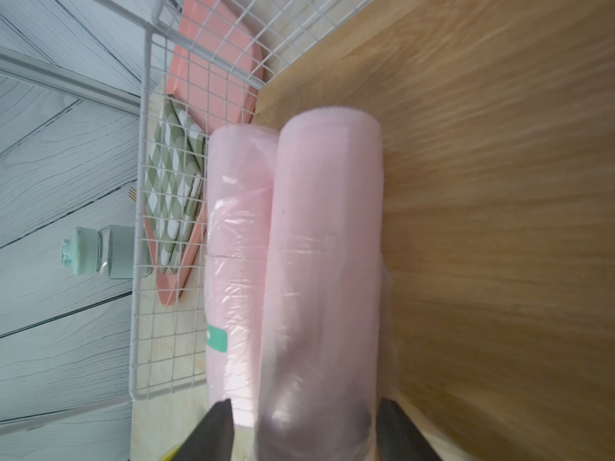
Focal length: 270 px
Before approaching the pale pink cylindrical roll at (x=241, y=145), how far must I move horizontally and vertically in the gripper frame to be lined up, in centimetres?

3.0 left / 7.5 up

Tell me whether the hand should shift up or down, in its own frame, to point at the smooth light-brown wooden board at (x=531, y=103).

up

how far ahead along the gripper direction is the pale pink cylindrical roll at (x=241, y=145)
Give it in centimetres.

6.3

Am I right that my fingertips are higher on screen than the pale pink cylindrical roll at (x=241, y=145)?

no

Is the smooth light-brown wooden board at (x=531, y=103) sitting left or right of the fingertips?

right

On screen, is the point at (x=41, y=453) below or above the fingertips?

below

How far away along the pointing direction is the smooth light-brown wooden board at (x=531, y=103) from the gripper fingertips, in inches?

1.1

